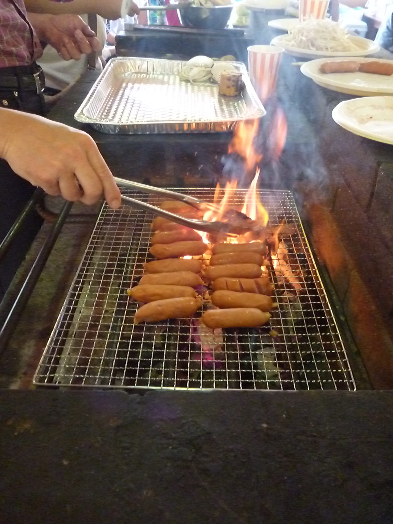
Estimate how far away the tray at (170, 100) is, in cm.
72.4
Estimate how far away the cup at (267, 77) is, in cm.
76.4
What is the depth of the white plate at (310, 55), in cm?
104.6
